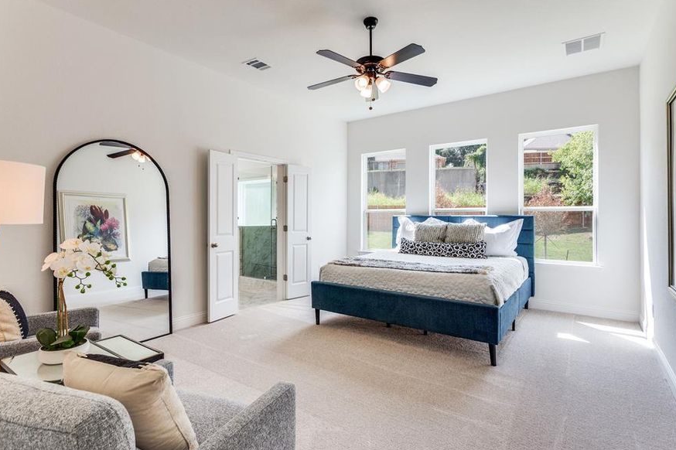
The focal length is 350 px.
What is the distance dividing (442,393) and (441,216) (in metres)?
3.27

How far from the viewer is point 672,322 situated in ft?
8.43

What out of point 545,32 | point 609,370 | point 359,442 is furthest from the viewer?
point 545,32

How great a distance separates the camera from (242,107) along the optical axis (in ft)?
15.3

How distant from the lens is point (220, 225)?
170 inches

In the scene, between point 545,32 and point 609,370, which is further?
point 545,32

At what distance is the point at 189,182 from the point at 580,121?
4900 mm

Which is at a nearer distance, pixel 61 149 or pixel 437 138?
pixel 61 149

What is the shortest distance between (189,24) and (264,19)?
2.36ft

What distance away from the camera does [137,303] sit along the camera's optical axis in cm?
357

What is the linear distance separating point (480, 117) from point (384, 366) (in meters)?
3.93

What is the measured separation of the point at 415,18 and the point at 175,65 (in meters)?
2.62

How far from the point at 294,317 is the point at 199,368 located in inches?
63.8

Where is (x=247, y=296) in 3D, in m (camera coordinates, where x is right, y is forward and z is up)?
(-1.45, 5.66, -1.16)

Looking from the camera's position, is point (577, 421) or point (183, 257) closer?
point (577, 421)

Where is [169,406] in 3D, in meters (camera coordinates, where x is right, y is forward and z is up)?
(-0.51, 1.06, -0.55)

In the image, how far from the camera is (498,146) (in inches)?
197

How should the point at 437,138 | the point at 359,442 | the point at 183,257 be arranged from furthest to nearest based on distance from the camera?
1. the point at 437,138
2. the point at 183,257
3. the point at 359,442

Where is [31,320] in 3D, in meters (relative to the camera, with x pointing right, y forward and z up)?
(-2.19, 2.51, -0.68)

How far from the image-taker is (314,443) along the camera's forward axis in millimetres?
1976

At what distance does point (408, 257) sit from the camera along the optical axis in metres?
4.53

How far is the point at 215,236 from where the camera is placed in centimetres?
426

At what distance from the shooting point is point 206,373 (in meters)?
2.83
